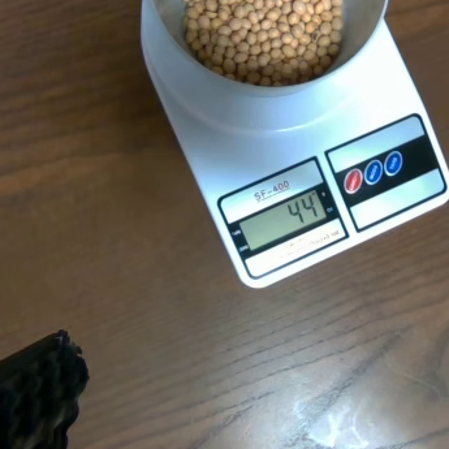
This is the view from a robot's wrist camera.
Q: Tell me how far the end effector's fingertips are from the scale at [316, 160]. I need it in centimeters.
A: around 18.3 centimetres
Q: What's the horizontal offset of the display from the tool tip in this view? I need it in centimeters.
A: 1.3 centimetres to the right
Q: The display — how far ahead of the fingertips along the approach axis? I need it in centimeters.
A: around 16.6 centimetres
